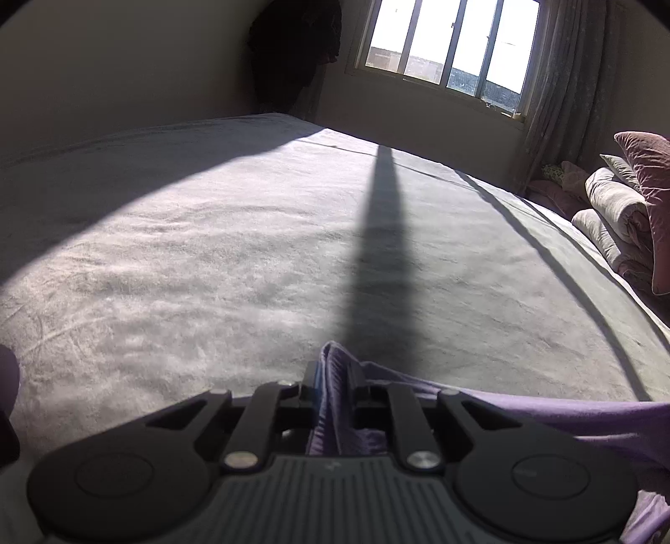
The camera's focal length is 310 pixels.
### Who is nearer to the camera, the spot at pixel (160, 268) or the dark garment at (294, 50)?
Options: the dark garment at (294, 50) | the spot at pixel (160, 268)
the spot at pixel (160, 268)

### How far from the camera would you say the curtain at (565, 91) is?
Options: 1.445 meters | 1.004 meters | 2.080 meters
1.445 meters

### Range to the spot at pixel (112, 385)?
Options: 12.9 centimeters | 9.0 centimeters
12.9 centimeters

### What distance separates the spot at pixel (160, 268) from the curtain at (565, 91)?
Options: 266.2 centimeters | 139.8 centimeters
266.2 centimeters

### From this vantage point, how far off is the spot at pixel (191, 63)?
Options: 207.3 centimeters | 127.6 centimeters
127.6 centimeters

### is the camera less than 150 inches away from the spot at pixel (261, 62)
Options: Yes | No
Yes

